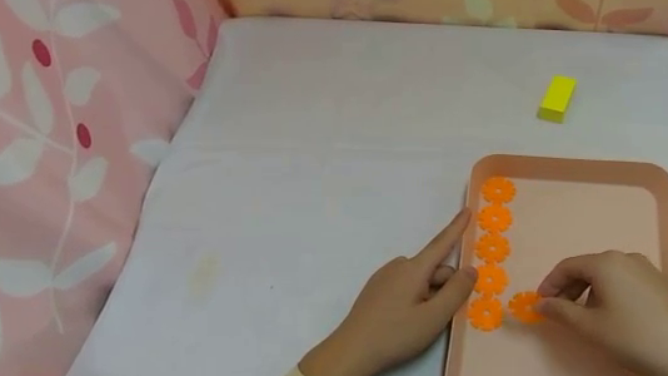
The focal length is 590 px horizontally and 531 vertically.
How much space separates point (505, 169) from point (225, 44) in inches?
14.92

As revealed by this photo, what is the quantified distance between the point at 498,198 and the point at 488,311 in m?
0.12

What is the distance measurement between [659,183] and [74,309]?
538 millimetres

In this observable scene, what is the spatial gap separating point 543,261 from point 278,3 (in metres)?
0.46

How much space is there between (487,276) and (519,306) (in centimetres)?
7.3

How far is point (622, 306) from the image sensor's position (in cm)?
36.9

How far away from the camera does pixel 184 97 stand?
26.51 inches

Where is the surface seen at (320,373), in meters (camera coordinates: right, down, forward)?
(-0.007, 0.150, 0.452)

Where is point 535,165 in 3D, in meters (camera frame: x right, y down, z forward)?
(0.192, -0.022, 0.538)

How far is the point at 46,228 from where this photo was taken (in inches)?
20.42

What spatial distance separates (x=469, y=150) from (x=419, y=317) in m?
0.22

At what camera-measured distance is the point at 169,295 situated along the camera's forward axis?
0.59 meters

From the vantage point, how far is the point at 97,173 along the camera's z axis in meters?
0.56

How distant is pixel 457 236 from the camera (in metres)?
0.49

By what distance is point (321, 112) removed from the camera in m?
0.66

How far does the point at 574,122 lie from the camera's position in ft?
1.92

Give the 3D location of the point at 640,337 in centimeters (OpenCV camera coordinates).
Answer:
(19.4, 10.7, 35.4)

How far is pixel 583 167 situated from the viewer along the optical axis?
1.728 feet
